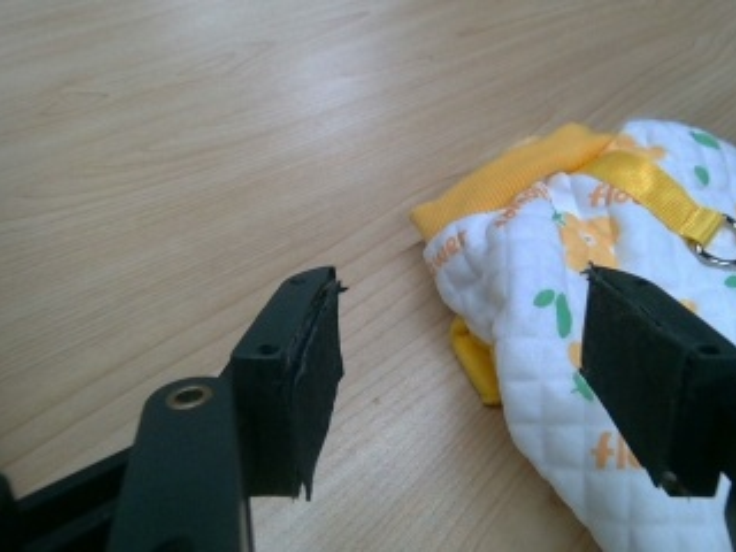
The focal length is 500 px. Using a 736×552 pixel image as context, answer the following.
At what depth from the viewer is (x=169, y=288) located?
0.207m

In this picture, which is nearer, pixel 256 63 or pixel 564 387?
pixel 564 387

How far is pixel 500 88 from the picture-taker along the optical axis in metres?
0.294

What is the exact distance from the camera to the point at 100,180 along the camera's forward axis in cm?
23.8

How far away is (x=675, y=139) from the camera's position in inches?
7.32

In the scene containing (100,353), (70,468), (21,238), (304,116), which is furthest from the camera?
(304,116)

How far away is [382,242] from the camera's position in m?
0.224

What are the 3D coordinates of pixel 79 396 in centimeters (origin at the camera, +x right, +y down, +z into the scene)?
(-9.9, 4.2, 18.0)

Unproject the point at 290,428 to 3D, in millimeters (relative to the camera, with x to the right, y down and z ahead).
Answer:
(-11, 22, 72)

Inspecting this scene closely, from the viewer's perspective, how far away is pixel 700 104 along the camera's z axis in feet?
0.969

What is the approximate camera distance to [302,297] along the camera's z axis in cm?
8.8

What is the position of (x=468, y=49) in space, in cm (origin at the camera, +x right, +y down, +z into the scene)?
(6.5, -14.6, 31.7)

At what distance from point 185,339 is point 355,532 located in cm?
9.4

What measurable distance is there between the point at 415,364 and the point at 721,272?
4.34 inches

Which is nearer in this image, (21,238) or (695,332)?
(695,332)

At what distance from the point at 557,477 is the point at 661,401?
0.070 m

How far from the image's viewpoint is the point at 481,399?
7.15 inches

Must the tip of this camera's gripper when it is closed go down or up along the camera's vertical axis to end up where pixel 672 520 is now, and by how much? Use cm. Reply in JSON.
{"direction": "down", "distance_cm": 4.4}

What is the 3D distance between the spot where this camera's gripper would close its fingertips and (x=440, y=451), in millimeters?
80

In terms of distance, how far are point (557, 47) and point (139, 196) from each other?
0.273m

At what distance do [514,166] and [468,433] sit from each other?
4.07 inches

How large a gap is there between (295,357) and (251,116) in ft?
0.727

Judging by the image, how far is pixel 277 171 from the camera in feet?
0.809

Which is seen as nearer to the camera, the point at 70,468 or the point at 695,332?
the point at 695,332

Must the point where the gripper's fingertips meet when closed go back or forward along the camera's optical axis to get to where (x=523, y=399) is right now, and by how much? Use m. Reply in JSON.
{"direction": "forward", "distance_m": 0.022}

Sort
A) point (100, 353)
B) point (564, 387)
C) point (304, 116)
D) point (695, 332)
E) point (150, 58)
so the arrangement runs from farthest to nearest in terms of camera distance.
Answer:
point (150, 58)
point (304, 116)
point (100, 353)
point (564, 387)
point (695, 332)

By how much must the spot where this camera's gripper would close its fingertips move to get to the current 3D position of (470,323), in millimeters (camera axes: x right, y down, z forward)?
(17, 9, 60)
